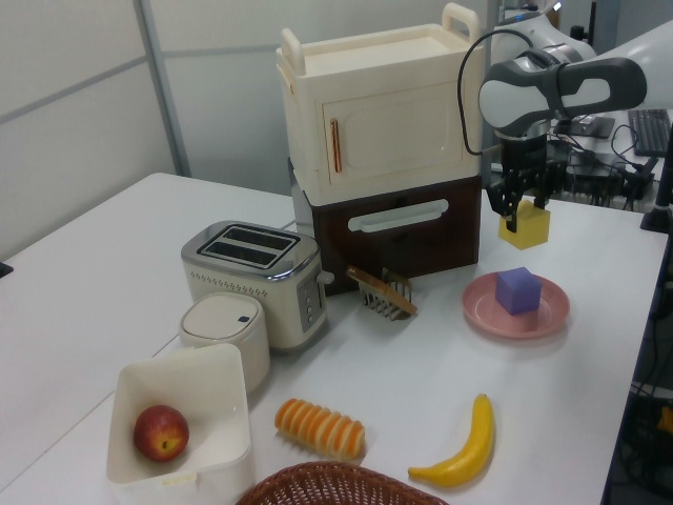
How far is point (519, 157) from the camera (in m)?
1.037
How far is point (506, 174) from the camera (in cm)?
107.2
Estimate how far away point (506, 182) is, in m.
1.073
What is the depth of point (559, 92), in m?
0.791
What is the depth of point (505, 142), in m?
1.049
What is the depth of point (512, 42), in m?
0.941
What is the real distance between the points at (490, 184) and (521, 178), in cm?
5.2
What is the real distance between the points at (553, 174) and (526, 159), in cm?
9.7
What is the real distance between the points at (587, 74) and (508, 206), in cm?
37.3
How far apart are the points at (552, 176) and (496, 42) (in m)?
0.269
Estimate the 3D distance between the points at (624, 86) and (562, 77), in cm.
8.2
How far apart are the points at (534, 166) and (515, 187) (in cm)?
5.2
